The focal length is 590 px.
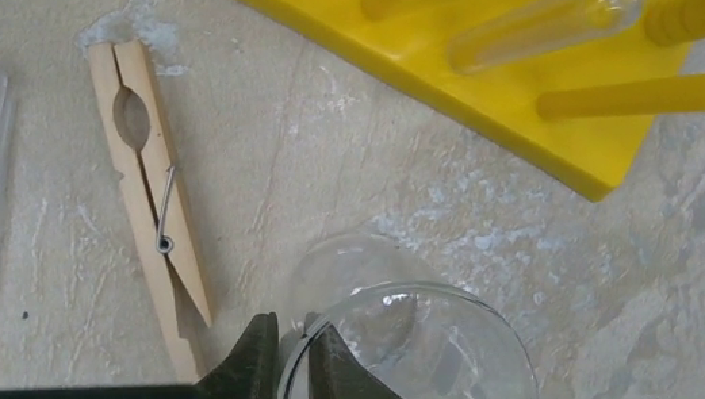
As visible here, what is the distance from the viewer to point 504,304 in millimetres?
210

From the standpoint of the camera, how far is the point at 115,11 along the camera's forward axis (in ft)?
0.574

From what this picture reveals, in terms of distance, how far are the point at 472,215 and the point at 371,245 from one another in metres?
0.037

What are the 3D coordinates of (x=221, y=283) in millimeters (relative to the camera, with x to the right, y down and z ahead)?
(-43, 27, 189)

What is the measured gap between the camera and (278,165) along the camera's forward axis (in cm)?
19.0

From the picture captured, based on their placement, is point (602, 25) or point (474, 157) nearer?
point (602, 25)

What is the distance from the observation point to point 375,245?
0.652ft

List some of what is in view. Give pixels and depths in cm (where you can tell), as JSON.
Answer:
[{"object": "wooden peg", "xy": [154, 194], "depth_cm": 17.0}, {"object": "clear round dish", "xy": [447, 357]}]

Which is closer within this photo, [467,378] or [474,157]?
[474,157]

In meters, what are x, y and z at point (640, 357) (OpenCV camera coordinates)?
(0.104, 0.058, 0.223)

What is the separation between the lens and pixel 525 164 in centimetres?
20.7

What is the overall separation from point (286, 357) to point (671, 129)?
16.7cm

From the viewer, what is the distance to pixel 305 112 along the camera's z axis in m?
0.190

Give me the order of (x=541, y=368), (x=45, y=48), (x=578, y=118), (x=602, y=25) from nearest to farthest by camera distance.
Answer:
(x=602, y=25) < (x=45, y=48) < (x=578, y=118) < (x=541, y=368)

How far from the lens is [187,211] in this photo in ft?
0.590

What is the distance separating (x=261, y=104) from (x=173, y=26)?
37 mm

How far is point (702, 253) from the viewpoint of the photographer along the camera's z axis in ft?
0.734

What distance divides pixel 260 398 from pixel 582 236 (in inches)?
6.20
